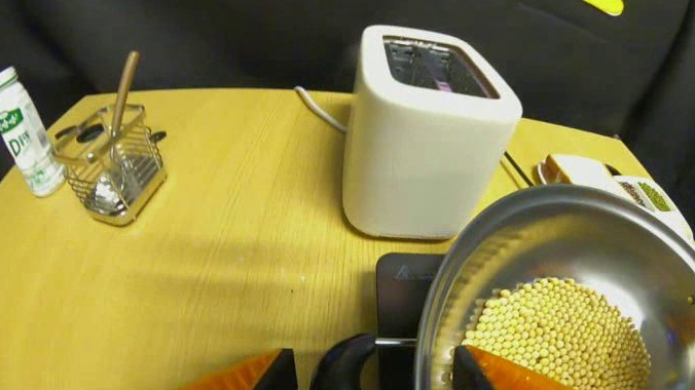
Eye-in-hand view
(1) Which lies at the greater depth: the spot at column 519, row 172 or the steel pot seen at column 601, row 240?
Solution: The spot at column 519, row 172 sits farther back.
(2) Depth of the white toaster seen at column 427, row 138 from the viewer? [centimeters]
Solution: Maybe 21.8 cm.
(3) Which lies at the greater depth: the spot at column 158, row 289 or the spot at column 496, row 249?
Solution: It's the spot at column 158, row 289.
